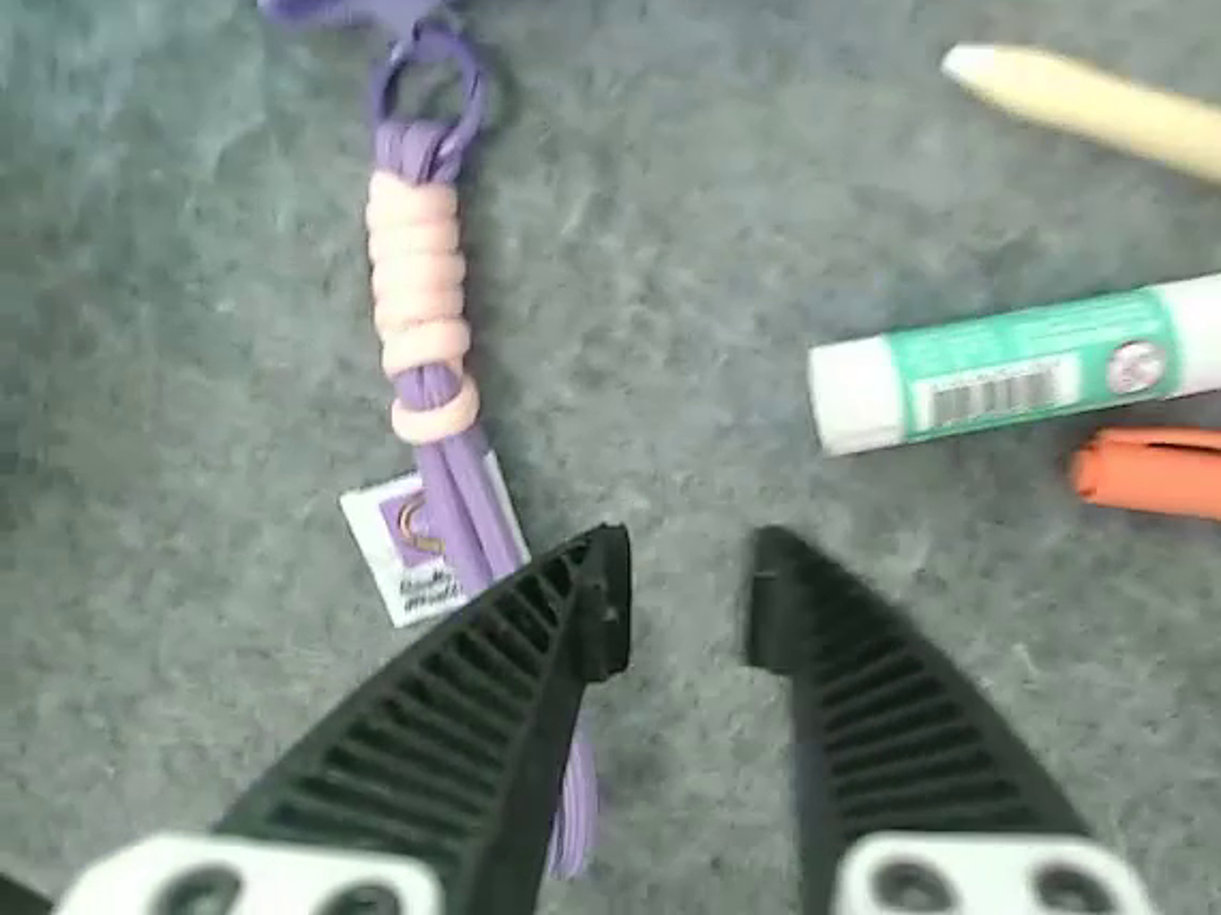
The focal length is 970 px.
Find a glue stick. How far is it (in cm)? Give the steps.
Pixel: (1061, 356)
Endpoints: (1051, 306), (1070, 414)
Apparent span = √((1070 − 1051)² + (414 − 306)²) = 110 px
True span ≈ 1.9 cm
Depth = focal length × true span / apparent span = 970 × 1.9 / 110 = 16.8 cm
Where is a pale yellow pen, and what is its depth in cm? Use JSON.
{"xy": [1155, 123], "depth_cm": 17.2}
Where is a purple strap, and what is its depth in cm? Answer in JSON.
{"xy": [418, 296], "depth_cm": 17.3}
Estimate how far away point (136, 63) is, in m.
0.176
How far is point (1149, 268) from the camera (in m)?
0.181
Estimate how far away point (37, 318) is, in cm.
18.5
